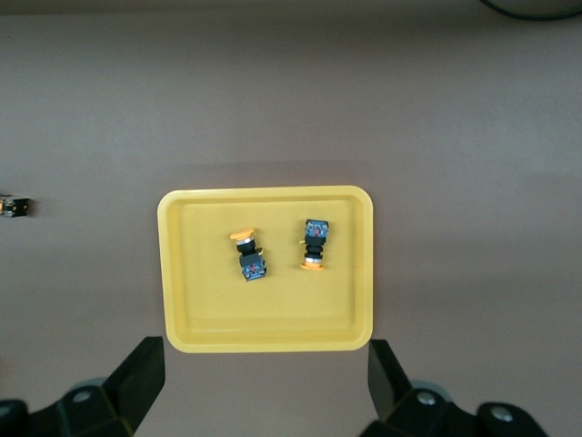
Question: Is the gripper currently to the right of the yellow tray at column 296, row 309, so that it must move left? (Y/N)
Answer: N

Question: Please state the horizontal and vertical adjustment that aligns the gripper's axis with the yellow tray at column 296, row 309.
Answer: right by 1.9 centimeters / down by 13.8 centimeters

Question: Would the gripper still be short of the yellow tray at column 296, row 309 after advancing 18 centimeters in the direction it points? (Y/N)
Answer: Y

